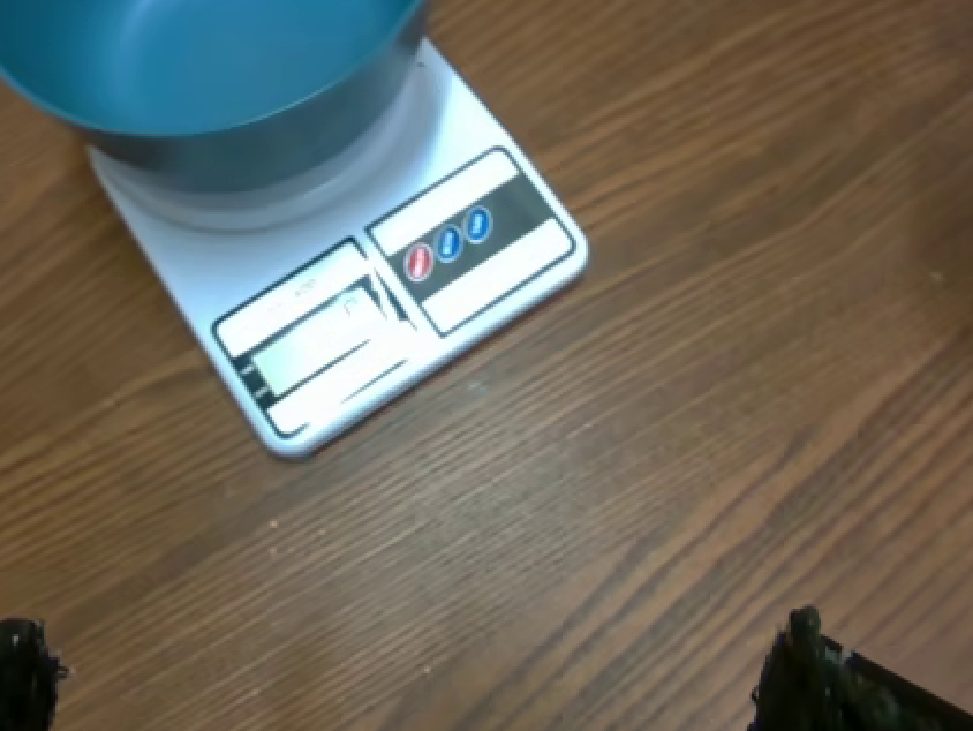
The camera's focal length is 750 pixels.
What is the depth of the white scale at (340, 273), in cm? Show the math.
Real size ≈ 15.0 cm
Edges: (182, 314), (489, 113)
Size in the image = √((489 - 182)² + (314 - 113)²) = 367 px
Distance = focal length · real size / size in the image = 750 · 15.0 / 367 = 30.7 cm
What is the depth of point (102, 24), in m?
0.303
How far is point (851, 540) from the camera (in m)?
0.277
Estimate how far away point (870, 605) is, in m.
0.270
